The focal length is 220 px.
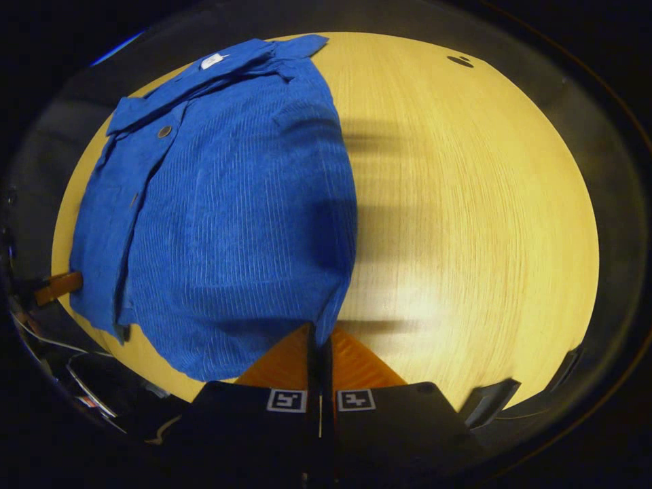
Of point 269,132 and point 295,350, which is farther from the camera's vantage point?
point 269,132

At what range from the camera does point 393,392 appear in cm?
6.2

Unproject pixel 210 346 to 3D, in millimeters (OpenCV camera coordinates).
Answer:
(-84, 85, 129)

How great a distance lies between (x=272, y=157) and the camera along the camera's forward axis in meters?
0.149

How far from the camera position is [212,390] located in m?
0.057

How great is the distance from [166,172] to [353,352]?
221 mm

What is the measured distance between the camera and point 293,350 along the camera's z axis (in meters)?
0.104

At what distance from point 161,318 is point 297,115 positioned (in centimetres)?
22.4

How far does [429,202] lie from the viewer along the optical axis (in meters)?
0.138

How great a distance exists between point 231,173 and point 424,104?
0.202 meters

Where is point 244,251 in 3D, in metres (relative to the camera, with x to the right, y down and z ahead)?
(-0.054, 0.005, 0.137)

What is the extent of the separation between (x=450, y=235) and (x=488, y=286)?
0.172 ft

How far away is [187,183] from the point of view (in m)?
0.152

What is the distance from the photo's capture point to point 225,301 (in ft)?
0.428

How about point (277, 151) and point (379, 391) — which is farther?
point (277, 151)

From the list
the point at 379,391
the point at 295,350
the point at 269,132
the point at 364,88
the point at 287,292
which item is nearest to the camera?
the point at 379,391

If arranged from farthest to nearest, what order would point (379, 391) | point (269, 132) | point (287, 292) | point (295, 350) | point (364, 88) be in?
1. point (364, 88)
2. point (269, 132)
3. point (287, 292)
4. point (295, 350)
5. point (379, 391)

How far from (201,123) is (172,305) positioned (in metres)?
0.197

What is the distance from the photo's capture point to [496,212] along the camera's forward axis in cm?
13.1

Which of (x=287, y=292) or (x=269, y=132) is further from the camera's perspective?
(x=269, y=132)

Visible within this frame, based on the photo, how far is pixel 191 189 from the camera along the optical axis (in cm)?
15.0

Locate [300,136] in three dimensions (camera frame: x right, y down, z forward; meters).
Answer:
(-0.019, -0.095, 0.149)

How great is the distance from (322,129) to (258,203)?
83mm
